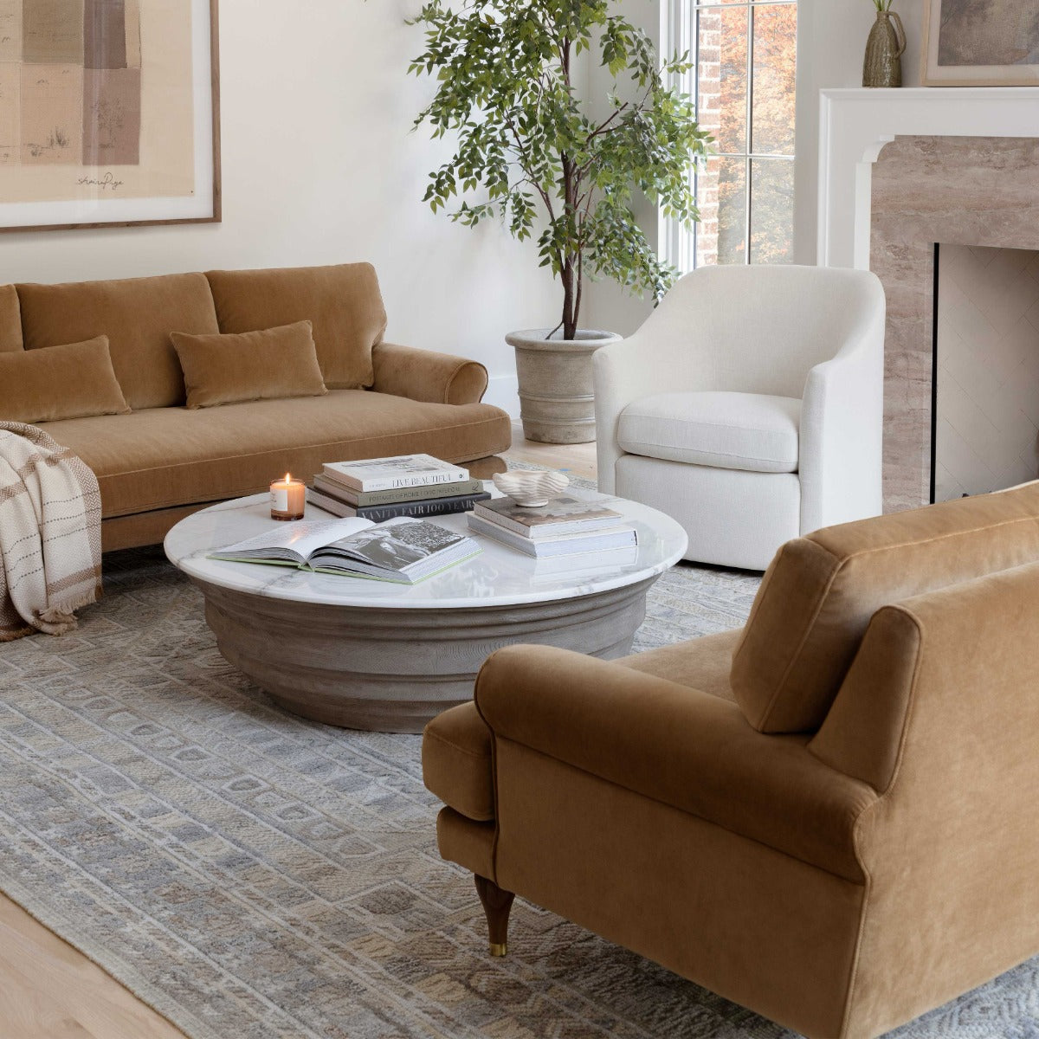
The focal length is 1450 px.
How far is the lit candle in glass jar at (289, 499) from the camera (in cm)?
350.2
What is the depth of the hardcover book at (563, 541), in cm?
316.2
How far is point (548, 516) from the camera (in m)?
3.22
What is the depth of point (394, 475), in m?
3.56
